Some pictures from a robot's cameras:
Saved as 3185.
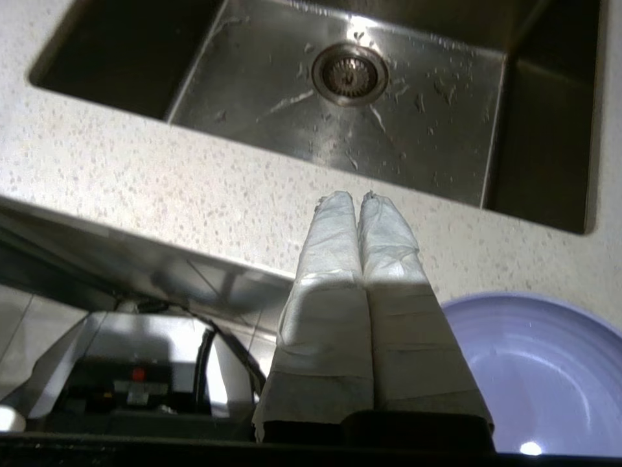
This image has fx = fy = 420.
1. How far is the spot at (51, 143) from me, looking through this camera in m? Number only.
0.346
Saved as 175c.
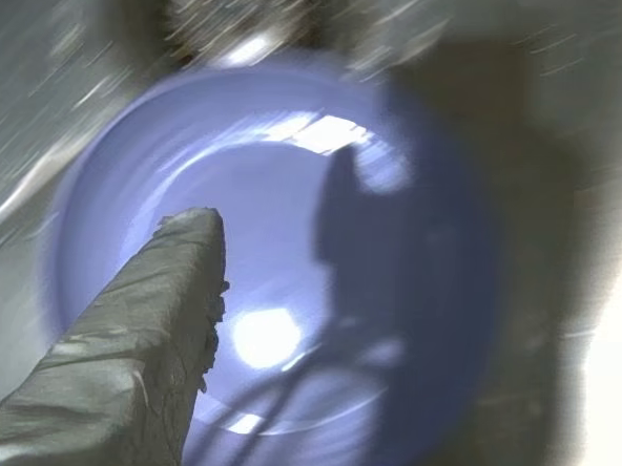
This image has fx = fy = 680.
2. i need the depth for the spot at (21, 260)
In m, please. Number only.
0.342
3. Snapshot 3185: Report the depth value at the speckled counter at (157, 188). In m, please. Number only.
0.338
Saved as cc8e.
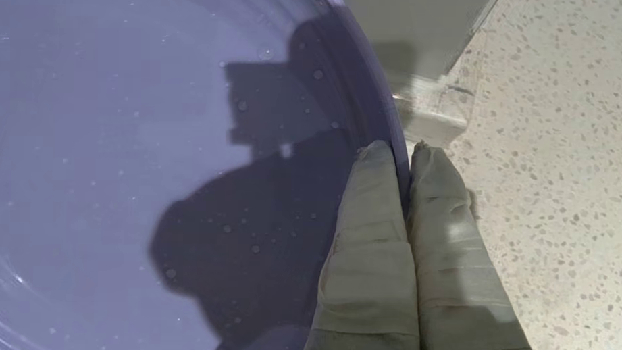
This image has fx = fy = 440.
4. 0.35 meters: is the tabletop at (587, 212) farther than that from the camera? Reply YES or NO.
NO
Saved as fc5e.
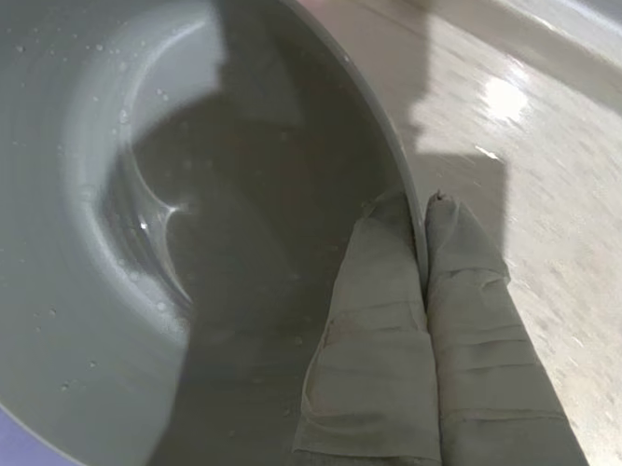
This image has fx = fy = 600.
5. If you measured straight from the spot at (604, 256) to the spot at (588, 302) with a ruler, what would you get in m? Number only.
0.022
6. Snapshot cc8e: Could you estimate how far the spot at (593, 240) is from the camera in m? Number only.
0.214
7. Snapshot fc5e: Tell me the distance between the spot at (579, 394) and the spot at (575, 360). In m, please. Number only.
0.016
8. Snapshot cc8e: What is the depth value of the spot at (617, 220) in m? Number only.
0.215
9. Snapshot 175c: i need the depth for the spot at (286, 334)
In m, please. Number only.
0.326
